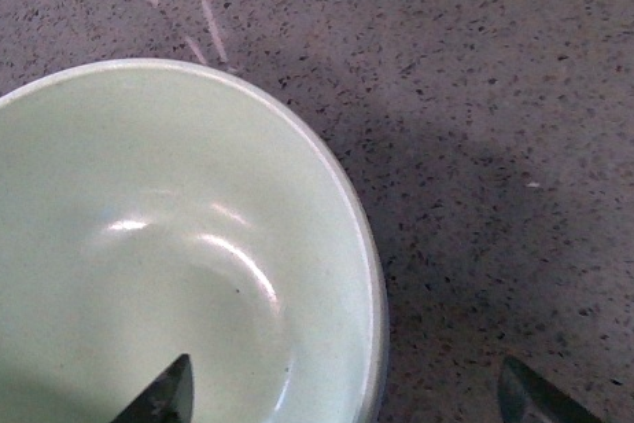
distance from fingertips to the green bowl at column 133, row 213? 4.5 inches
